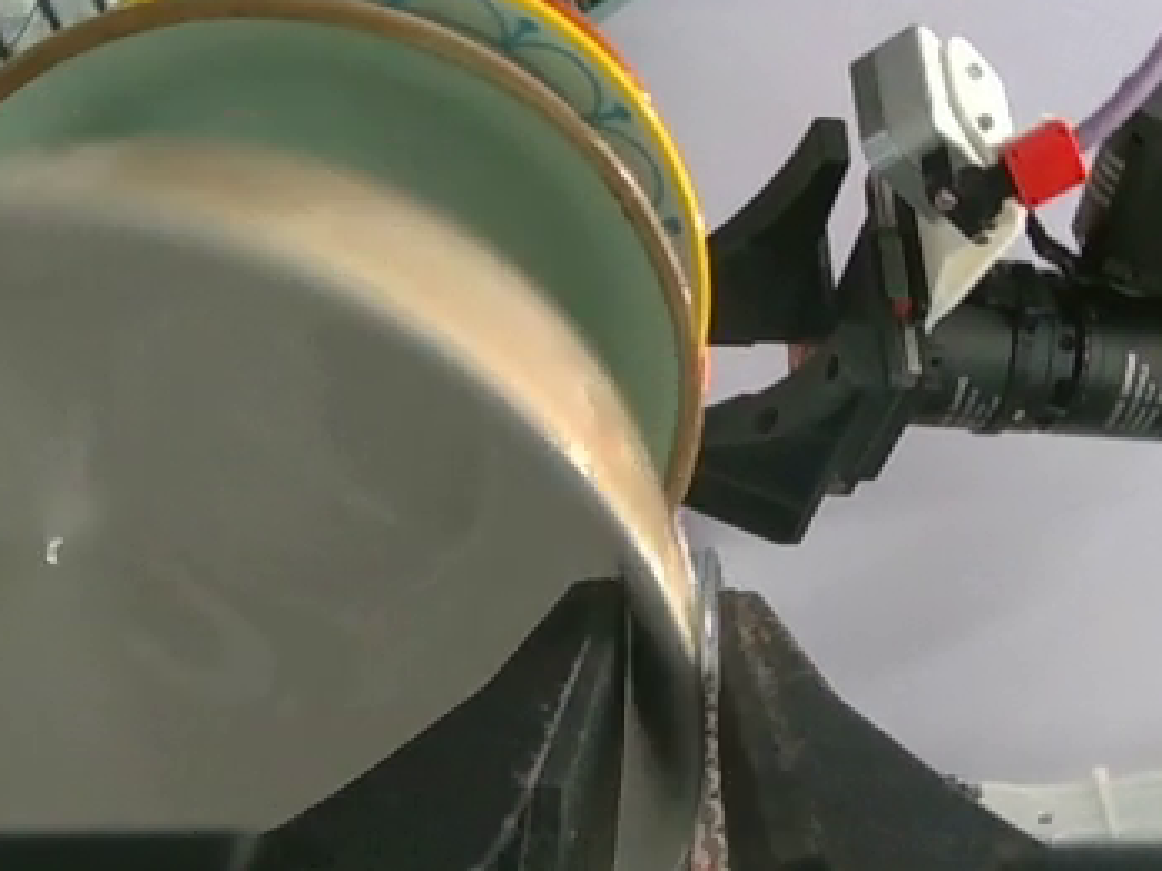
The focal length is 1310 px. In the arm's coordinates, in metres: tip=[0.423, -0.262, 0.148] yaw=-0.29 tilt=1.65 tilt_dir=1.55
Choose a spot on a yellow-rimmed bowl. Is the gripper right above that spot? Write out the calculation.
Yellow-rimmed bowl: pixel (612, 65)
Going straight down, the gripper lands at: (68, 737)
Error right in the picture ≈ -0.032 m, after correcting for the viewing angle (in raw pixels, the point is right of the landing spot)
Error up in the picture ≈ 0.100 m
Picture right, in the arm's axes = (cos(yaw), sin(yaw)) = (cos(-0.29), sin(-0.29)) = (0.958, -0.286)
Picture up, in the arm's axes = (-sin(yaw), cos(yaw)) = (0.286, 0.958)
Move = error right × picture right + error up × picture up = -0.032 × (0.958, -0.286) + 0.100 × (0.286, 0.958) = (-0.002, 0.105) m
Target = tip + move = (0.423, -0.262) + (-0.002, 0.105) = (0.421, -0.157) m
Length of the move = √((-0.002)² + 0.105²) = 0.105 m
Lined up (within 0.02 m)? 0.105 ≥ 0.02, so no
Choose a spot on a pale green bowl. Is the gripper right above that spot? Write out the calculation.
Pale green bowl: pixel (472, 105)
Going straight down, the gripper lands at: (68, 737)
Error right in the picture ≈ -0.044 m, after correcting for the viewing angle (in raw pixels, the point is right of the landing spot)
Error up in the picture ≈ 0.062 m
Picture right, in the arm's axes = (cos(yaw), sin(yaw)) = (cos(-0.29), sin(-0.29)) = (0.958, -0.286)
Picture up, in the arm's axes = (-sin(yaw), cos(yaw)) = (0.286, 0.958)
Move = error right × picture right + error up × picture up = -0.044 × (0.958, -0.286) + 0.062 × (0.286, 0.958) = (-0.024, 0.072) m
Target = tip + move = (0.423, -0.262) + (-0.024, 0.072) = (0.399, -0.190) m
Length of the move = √((-0.024)² + 0.072²) = 0.076 m
Lined up (within 0.02 m)? 0.076 ≥ 0.02, so no
